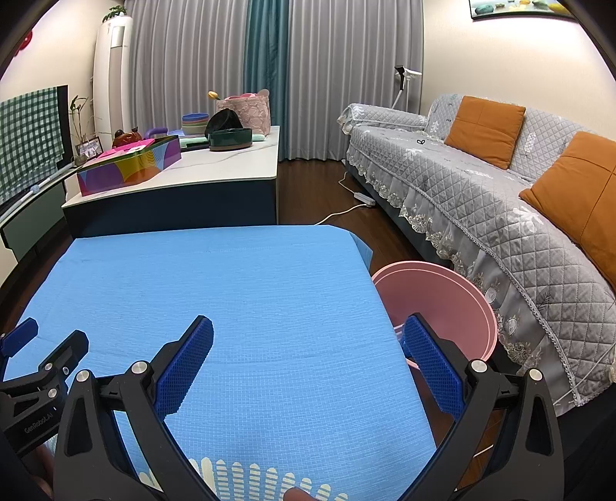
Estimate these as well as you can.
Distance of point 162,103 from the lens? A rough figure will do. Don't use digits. One thousand five hundred ninety-six millimetres.
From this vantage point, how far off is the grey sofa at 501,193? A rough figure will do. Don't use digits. Four hundred forty-five millimetres.
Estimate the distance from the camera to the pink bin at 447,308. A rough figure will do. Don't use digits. Four hundred twenty-two millimetres.
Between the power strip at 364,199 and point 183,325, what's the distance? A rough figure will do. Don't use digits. One thousand two hundred twenty-seven millimetres.
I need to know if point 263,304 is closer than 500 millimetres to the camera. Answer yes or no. Yes.
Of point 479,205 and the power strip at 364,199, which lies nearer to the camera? Point 479,205.
